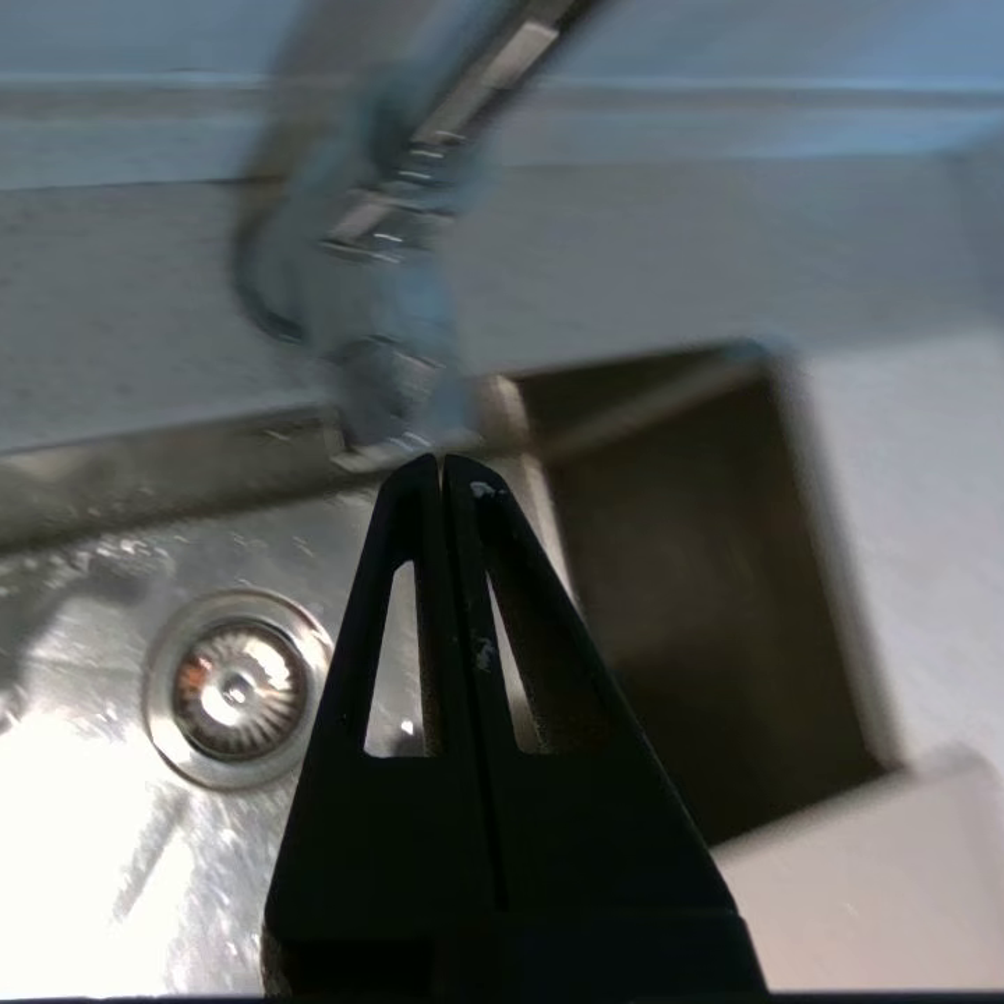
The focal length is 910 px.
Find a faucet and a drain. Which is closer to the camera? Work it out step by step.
Faucet: at (333, 269), depth ≈ 26.8 cm
Drain: at (240, 653), depth ≈ 53.6 cm
Depths: 26.8 < 53.6
Closer: faucet
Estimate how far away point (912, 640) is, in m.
0.437
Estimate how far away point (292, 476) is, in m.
0.495
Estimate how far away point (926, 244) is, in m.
0.480
